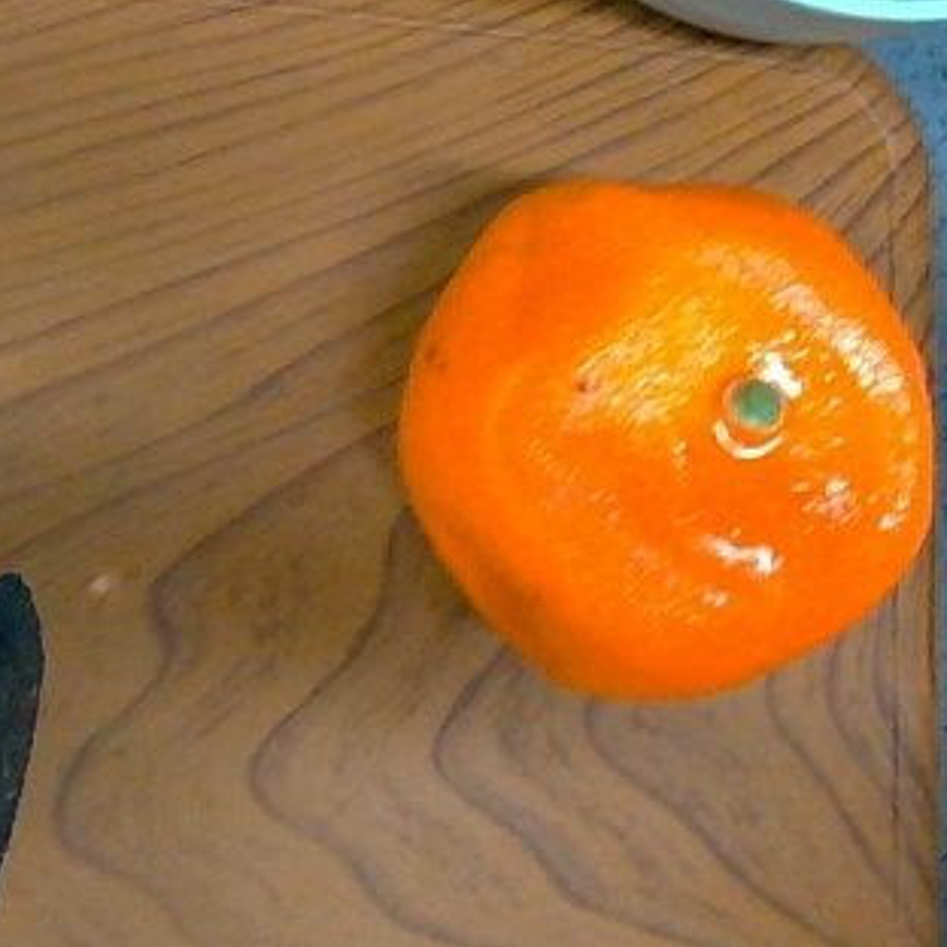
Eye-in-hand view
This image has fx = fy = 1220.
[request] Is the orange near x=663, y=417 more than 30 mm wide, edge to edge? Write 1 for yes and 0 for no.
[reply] 1
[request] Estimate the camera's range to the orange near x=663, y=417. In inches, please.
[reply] Approximately 6 in.
